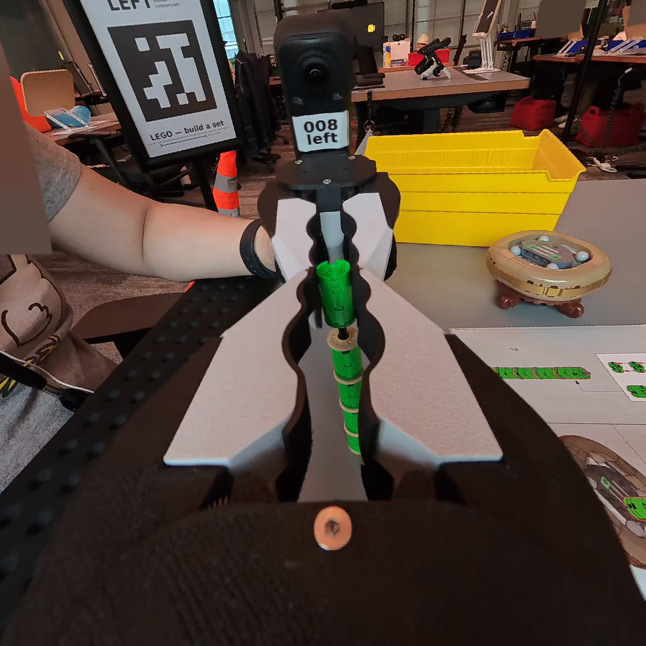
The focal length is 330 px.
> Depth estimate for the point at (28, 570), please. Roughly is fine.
Roughly 0.19 m.
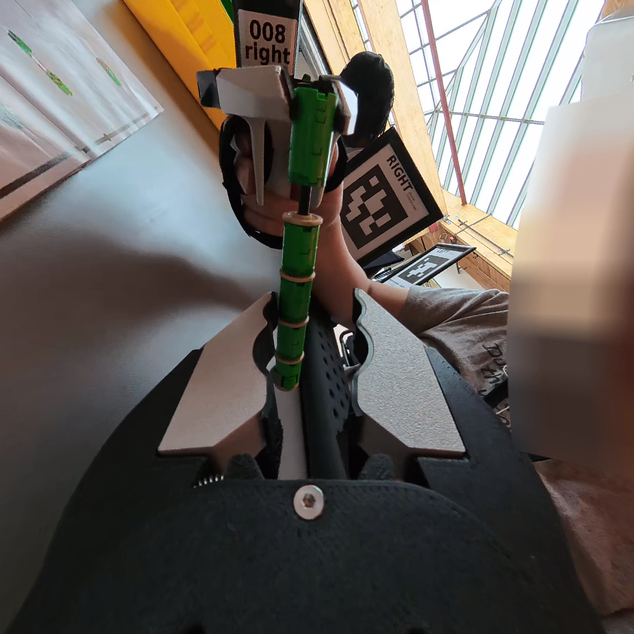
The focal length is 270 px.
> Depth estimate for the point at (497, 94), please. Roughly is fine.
Roughly 4.96 m.
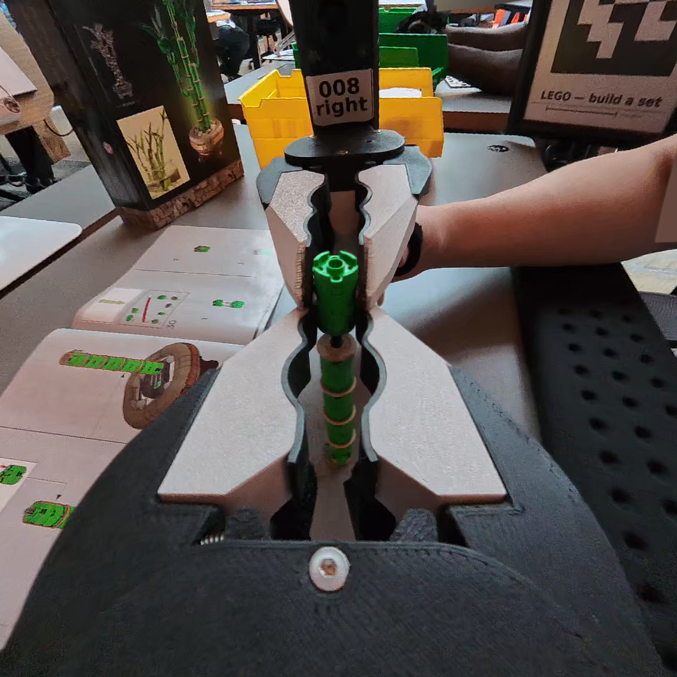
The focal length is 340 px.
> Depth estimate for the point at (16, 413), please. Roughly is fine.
Roughly 0.25 m.
